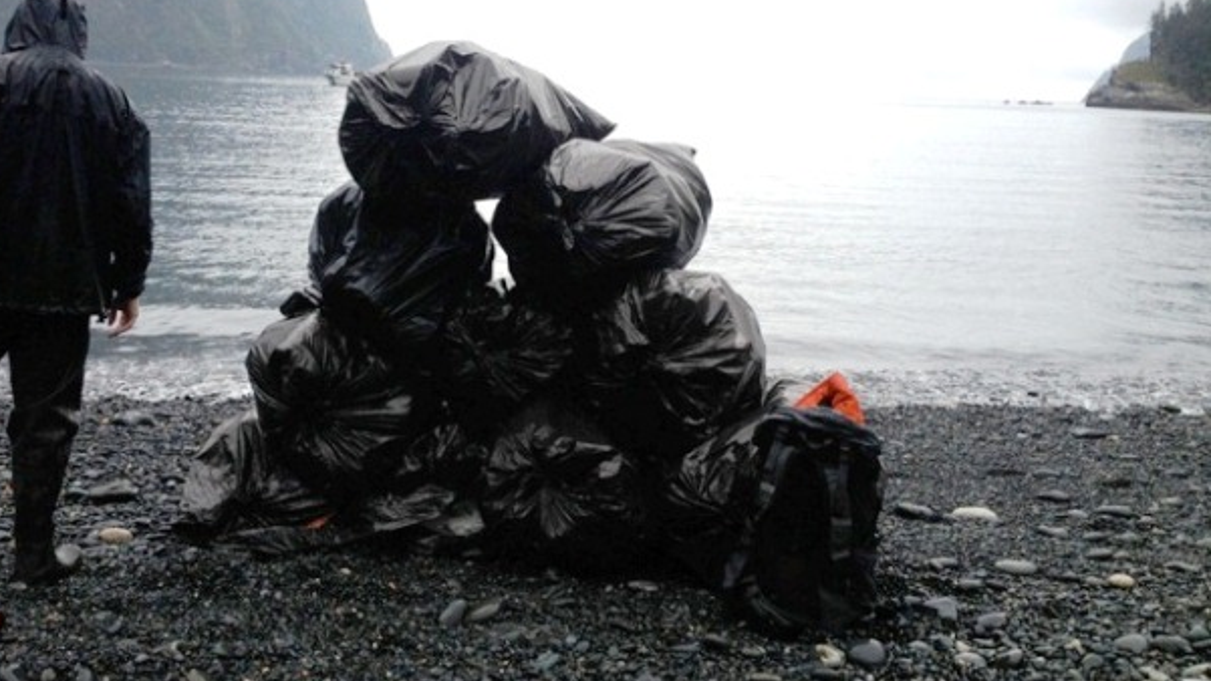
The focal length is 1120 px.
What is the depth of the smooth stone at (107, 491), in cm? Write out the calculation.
Opposite edges: (83, 495), (138, 489)
True size: about 28.1 cm
Apparent size = sqrt((138 - 83)^2 + (495 - 489)^2) = 55 px
Distance from the camera = focal length * true size / apparent size = 1120 * 28.1 / 55 = 572.2 cm
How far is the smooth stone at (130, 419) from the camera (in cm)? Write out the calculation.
Opposite edges: (110, 419), (156, 420)
True size: about 32.3 cm
Apparent size = sqrt((156 - 110)^2 + (420 - 419)^2) = 46 px
Distance from the camera = focal length * true size / apparent size = 1120 * 32.3 / 46 = 786.4 cm
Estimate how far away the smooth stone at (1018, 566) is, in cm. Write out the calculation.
Opposite edges: (993, 566), (1038, 568)
True size: about 19.8 cm
Apparent size = sqrt((1038 - 993)^2 + (568 - 566)^2) = 45 px
Distance from the camera = focal length * true size / apparent size = 1120 * 19.8 / 45 = 492.8 cm
